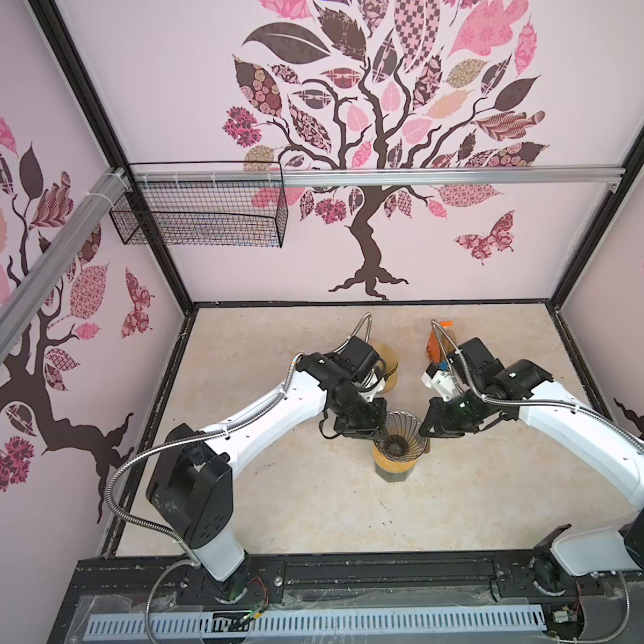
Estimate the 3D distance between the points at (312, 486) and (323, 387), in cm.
40.8
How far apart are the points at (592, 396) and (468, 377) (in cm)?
62.9
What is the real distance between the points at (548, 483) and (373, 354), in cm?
54.1
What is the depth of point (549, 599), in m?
0.743
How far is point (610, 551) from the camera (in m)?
0.535
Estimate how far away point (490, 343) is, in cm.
113.5
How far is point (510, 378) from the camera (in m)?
0.575
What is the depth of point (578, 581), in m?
0.748
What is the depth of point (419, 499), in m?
0.858
